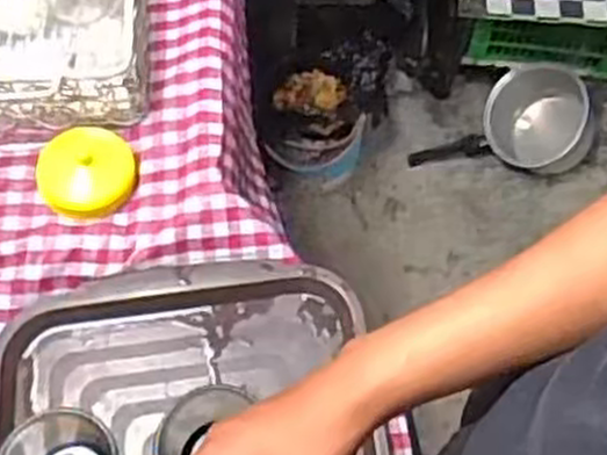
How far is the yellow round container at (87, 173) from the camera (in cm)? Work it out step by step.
Endpoints: (35, 173), (138, 173)
Physical size ≈ 9.0 cm
Apparent size = 138 − 35 = 103 px
Focal length ≈ 900 px
Depth = focal length × physical size ÷ apparent size = 900 × 9.0 ÷ 103 = 78.6 cm
